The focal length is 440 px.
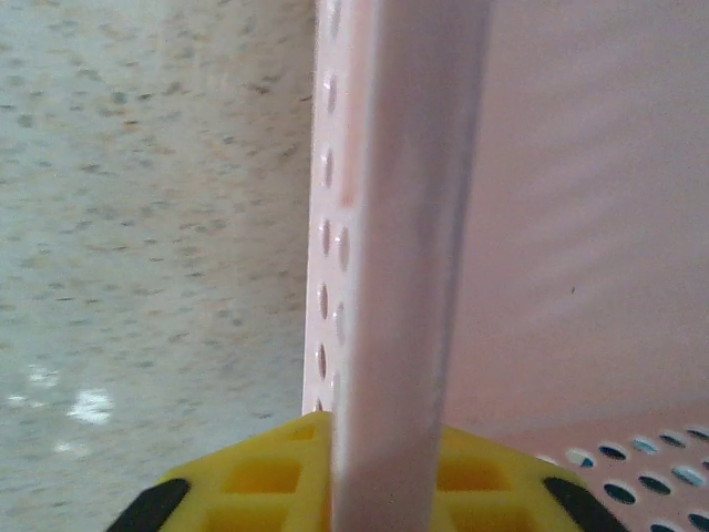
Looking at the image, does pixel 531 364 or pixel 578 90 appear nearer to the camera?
pixel 578 90

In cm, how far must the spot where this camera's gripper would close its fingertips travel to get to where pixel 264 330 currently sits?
8.4

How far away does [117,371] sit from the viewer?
0.484 feet

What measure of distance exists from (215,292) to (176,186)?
1.52 inches

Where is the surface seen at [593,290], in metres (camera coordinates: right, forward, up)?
(0.104, 0.188, -0.009)

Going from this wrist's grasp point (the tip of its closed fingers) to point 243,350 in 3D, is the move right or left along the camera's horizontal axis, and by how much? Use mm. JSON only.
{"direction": "left", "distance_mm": 45}

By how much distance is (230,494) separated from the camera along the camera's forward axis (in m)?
0.060

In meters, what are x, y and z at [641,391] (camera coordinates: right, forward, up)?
(0.134, 0.201, -0.057)

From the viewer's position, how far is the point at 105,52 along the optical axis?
121 millimetres

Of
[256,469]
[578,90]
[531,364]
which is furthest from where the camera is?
[531,364]

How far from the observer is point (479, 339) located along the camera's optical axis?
0.182m

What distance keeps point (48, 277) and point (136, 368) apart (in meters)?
0.041

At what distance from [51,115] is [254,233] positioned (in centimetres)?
6.7

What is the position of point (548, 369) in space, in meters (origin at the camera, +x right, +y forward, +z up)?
(0.085, 0.191, -0.044)

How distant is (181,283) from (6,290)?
0.049 m

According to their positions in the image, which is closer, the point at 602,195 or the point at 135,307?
the point at 135,307

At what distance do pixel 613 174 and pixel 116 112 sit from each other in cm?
18.5

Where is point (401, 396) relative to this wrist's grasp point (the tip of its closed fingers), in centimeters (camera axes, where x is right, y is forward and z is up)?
(0.4, -4.1, 2.0)

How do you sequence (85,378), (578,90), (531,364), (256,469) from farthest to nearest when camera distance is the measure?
(531,364) > (578,90) > (85,378) > (256,469)

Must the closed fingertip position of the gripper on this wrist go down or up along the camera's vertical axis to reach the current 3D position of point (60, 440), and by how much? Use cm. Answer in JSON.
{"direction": "down", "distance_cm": 2.3}

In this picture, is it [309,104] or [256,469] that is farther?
[309,104]

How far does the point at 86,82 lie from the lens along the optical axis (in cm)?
12.2

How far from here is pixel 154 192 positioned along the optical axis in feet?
0.450

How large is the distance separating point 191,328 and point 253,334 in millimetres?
23

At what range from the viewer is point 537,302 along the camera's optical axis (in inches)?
7.23

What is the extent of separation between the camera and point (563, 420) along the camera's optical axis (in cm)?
19.5

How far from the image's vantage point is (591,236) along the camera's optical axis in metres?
0.183
